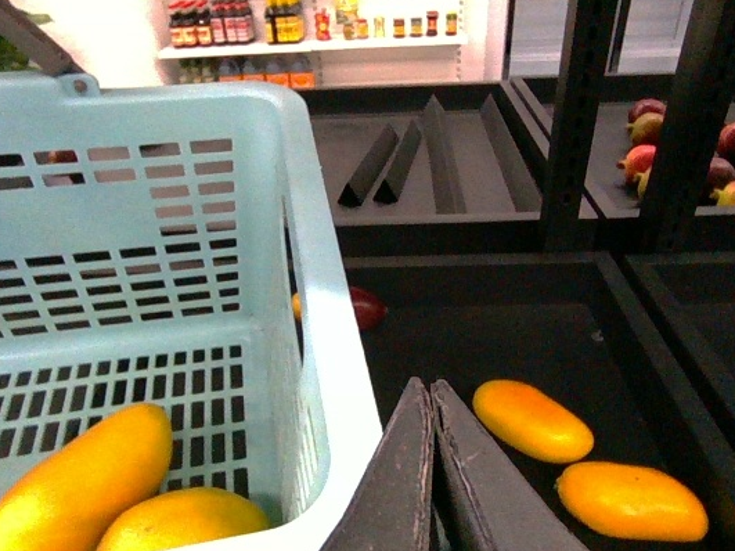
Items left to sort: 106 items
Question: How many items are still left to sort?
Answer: There are 106 items left to sort.

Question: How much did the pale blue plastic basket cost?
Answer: The photo doesn't show what the basket cost, so I can't tell.

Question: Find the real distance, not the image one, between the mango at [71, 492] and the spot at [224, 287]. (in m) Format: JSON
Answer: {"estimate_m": 0.170}

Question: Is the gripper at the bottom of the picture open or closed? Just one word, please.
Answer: Closed

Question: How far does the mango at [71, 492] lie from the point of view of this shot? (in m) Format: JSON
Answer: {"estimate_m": 0.297}

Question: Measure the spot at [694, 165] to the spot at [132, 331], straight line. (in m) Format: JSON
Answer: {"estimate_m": 0.694}

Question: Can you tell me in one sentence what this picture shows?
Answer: A dark gripper reaches over a black display bin with yellow-orange fruits in it, next to a pale blue plastic basket holding more of them, with shelves of bottles and jars in the background.

